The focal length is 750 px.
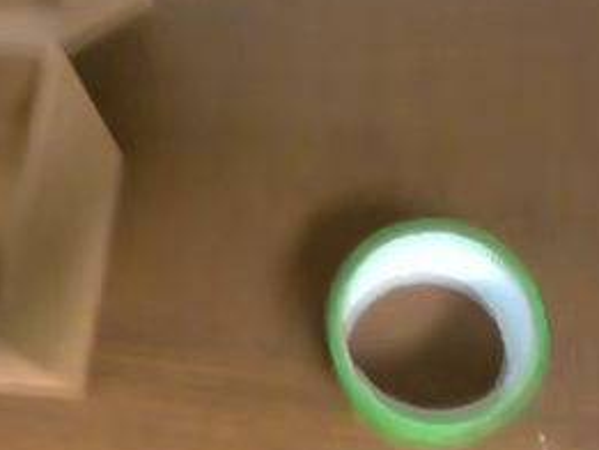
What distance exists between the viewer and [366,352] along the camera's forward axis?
0.362m

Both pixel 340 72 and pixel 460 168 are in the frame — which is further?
pixel 340 72

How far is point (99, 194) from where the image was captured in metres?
0.378

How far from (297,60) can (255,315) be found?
0.493 feet

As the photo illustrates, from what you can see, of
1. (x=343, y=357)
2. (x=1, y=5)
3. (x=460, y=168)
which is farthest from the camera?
(x=1, y=5)

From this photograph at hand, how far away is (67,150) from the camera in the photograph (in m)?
0.330

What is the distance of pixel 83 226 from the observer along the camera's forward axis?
1.164ft

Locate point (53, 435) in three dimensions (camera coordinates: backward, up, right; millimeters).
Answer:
(-353, -104, -121)

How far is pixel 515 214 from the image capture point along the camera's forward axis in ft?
1.263

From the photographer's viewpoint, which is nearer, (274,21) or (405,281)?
(405,281)

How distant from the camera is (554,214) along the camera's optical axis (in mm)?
385

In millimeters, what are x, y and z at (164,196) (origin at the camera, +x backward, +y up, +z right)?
(-400, 15, -74)

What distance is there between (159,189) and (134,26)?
0.361 ft

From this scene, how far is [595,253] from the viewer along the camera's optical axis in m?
0.375

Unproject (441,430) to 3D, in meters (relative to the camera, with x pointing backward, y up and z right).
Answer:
(-0.306, -0.084, 0.058)

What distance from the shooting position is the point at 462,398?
1.150ft

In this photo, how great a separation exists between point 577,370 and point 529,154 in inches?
4.47

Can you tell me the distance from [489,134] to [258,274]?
14.3 cm

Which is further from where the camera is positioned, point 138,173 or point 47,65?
point 138,173

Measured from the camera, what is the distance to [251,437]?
349mm

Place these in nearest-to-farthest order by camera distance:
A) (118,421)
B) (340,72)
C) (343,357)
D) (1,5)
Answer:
(343,357)
(118,421)
(340,72)
(1,5)

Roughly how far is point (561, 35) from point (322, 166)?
0.151 meters

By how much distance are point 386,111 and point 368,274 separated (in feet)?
0.362
